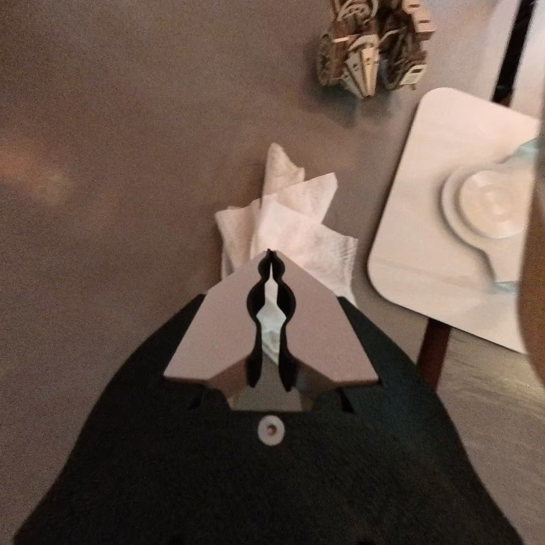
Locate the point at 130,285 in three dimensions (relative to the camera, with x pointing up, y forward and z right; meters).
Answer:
(-0.011, 0.182, -0.113)

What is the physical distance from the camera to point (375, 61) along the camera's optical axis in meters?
0.195

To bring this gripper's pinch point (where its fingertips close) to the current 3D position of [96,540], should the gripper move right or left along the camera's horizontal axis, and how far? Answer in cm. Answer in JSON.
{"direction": "left", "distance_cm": 2.8}

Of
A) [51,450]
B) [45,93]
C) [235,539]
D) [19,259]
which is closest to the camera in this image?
[235,539]

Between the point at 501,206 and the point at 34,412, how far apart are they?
0.403 meters

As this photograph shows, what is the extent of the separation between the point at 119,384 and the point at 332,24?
0.281m

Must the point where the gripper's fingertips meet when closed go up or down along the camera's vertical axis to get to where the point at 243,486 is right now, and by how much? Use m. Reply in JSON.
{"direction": "down", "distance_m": 0.054}

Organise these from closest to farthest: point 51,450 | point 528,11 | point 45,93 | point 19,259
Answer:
point 51,450
point 19,259
point 45,93
point 528,11

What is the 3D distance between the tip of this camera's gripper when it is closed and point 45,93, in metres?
0.261

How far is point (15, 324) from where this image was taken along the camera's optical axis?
172mm

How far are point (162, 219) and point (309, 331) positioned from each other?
0.169 m

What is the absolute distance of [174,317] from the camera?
0.277ft

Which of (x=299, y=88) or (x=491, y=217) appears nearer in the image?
(x=491, y=217)

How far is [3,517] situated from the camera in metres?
0.150

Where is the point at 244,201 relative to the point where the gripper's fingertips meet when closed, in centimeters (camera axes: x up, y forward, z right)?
(4.7, 4.8, -2.5)

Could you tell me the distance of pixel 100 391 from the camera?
0.548 feet

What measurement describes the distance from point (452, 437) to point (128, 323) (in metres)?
0.197

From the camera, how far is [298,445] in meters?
0.047

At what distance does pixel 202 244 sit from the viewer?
0.628 ft

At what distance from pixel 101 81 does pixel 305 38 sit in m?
0.205

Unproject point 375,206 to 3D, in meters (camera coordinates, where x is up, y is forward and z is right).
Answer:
(0.059, 0.205, 0.093)

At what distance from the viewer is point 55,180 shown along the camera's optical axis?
0.194 meters

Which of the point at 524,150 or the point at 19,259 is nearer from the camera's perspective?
the point at 19,259

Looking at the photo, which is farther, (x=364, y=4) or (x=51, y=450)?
(x=364, y=4)

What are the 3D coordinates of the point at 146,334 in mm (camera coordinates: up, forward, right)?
(-48, 176, -97)

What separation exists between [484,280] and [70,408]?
0.339 meters

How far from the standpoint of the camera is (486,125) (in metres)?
0.222
